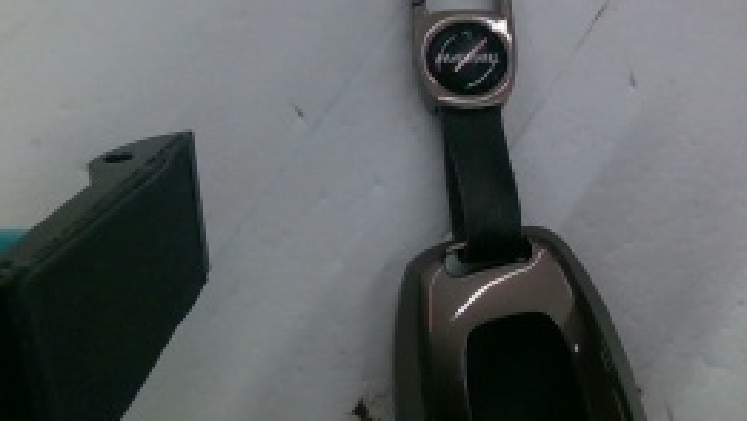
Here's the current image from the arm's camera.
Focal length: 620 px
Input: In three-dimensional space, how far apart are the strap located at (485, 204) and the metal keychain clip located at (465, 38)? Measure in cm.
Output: ~3.4 cm
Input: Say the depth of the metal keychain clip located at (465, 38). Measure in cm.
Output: ~12.4 cm
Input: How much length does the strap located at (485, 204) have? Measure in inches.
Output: ~1.2 in
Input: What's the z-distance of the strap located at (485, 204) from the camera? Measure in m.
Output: ~0.112 m
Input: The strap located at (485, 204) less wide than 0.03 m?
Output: yep
